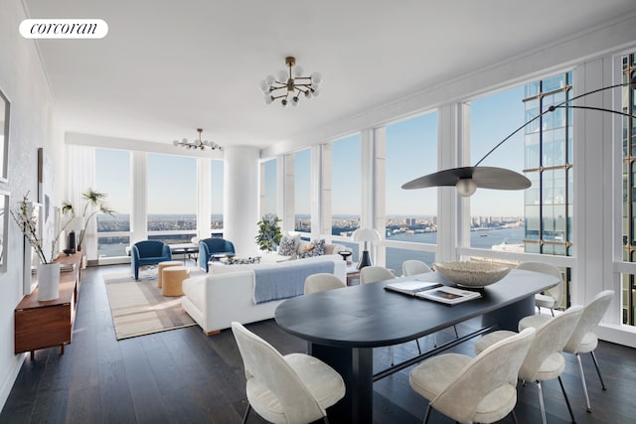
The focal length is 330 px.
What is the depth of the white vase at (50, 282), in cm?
288.9
